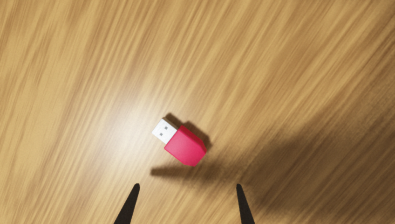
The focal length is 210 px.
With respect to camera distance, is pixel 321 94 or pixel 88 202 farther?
pixel 88 202

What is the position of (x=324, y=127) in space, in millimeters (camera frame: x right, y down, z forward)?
(74, 9, 122)

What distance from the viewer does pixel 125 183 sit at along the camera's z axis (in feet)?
0.49

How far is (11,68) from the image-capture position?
0.460ft

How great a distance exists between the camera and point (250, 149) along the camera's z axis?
0.430 ft

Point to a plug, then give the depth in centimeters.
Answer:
(180, 142), 12.6 centimeters

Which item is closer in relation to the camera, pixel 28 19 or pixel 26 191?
pixel 28 19

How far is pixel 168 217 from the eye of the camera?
0.15 m

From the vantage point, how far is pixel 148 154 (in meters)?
0.14

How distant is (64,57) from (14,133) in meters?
0.07

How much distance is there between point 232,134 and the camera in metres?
0.13

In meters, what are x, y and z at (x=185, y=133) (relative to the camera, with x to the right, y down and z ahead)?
(-0.007, 0.013, 0.125)

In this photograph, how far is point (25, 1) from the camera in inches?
5.08

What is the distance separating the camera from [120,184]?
0.15 m

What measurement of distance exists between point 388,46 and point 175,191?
5.85 inches

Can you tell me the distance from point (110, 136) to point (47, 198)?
0.251ft

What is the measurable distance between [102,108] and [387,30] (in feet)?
0.55

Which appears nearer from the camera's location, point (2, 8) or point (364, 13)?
point (364, 13)
